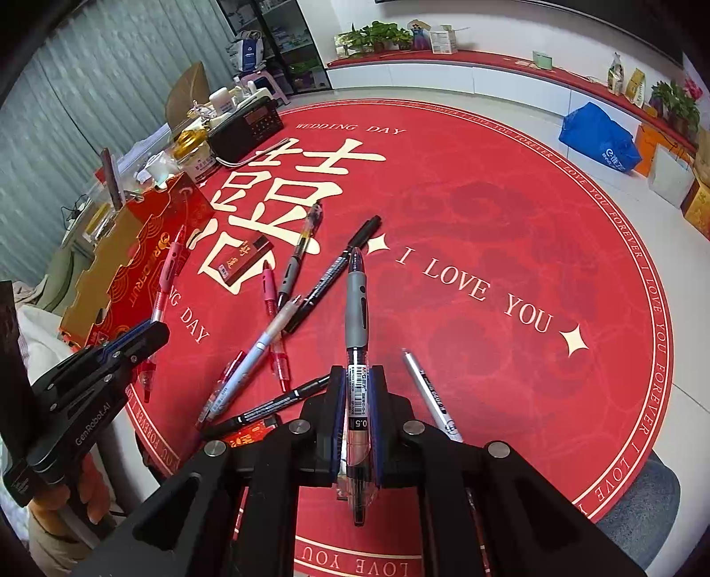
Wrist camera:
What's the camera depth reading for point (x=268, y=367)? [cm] 21.9
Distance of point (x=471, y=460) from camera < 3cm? No
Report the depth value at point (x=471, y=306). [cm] 19.9
